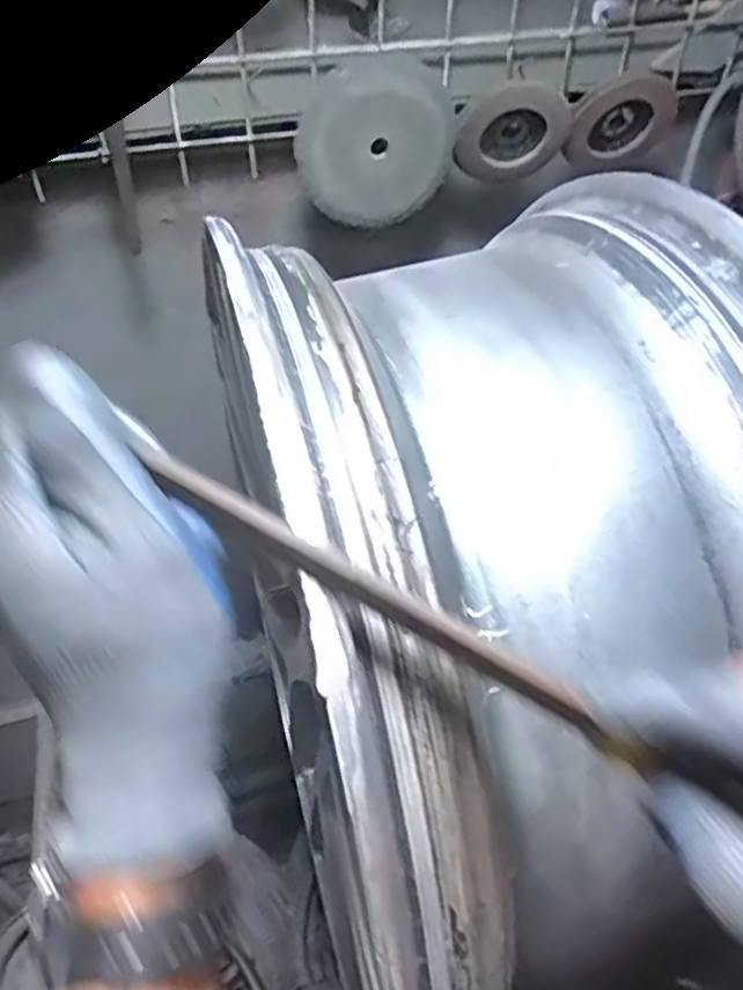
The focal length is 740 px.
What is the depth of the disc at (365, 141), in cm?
59.0
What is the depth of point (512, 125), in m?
0.60
